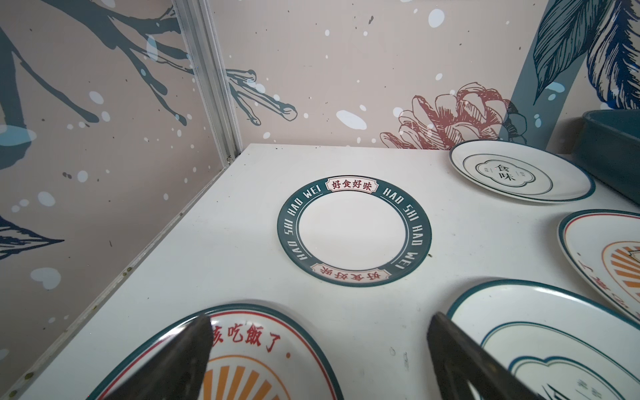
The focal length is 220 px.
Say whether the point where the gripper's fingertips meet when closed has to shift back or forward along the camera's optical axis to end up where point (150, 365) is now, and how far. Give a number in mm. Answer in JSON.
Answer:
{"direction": "back", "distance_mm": 27}

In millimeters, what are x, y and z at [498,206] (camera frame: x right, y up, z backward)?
(245, -15, -306)

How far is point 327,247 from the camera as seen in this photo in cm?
25.7

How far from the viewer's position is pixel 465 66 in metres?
0.384

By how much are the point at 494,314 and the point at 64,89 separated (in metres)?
0.468

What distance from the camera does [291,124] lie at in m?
0.482

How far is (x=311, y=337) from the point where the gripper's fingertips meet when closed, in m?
0.098

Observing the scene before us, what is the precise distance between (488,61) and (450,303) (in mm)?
382

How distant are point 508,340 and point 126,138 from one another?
470 millimetres

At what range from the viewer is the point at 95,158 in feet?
0.885

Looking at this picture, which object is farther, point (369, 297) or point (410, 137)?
point (410, 137)

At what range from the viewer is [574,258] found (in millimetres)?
224

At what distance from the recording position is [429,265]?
240 millimetres

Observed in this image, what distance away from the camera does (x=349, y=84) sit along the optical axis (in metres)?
0.427

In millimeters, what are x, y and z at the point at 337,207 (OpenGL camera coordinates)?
(25, -16, -311)

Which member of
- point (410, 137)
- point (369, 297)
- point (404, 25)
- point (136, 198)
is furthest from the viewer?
point (410, 137)

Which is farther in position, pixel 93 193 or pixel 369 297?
pixel 93 193

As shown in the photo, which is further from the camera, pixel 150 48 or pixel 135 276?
pixel 150 48

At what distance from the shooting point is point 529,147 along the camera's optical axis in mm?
395

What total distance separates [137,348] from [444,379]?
0.692 ft

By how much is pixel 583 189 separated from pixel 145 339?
53.3 cm

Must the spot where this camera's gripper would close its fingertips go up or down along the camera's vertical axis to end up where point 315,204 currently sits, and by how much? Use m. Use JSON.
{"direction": "up", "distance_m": 0.039}

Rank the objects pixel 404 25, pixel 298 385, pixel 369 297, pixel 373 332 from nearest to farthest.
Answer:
1. pixel 298 385
2. pixel 373 332
3. pixel 369 297
4. pixel 404 25

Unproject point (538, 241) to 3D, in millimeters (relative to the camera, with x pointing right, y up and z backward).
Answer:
(254, -50, -259)

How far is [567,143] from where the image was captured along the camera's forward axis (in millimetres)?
416

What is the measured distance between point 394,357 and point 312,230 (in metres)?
0.144

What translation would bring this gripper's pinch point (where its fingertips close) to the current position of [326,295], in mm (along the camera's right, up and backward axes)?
(8, -40, -125)
